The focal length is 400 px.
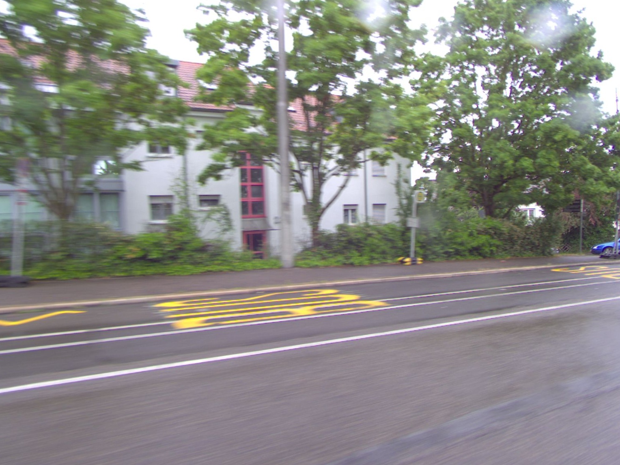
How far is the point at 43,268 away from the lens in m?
9.18

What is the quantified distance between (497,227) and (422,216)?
4.15 metres

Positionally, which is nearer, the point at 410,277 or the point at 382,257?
the point at 410,277

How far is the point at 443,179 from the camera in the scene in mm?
17247

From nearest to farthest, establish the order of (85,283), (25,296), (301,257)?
(25,296) < (85,283) < (301,257)

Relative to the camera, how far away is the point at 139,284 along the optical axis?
28.1ft

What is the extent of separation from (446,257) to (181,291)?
1077cm

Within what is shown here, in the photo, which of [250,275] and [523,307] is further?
[250,275]

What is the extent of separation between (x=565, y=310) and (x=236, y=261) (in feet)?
26.0

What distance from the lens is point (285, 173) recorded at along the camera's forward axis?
1177 centimetres

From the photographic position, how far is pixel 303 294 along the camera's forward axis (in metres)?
8.39

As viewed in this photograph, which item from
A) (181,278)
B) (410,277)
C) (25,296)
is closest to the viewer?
(25,296)

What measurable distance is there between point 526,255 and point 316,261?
9935mm

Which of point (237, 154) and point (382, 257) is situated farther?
point (382, 257)

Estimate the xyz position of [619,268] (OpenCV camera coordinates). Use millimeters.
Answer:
(10659, 1197, 13955)

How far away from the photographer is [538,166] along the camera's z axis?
18982 mm

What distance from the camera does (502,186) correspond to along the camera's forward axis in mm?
19865

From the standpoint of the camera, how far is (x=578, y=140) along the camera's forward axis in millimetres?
15665

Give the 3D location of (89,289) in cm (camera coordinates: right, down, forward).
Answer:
(-446, 111, 798)

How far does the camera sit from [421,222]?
15.2m

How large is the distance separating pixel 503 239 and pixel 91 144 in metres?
16.1

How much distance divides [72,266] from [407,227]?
35.7 ft

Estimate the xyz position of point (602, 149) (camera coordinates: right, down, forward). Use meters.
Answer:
(12.16, -3.32, 16.80)
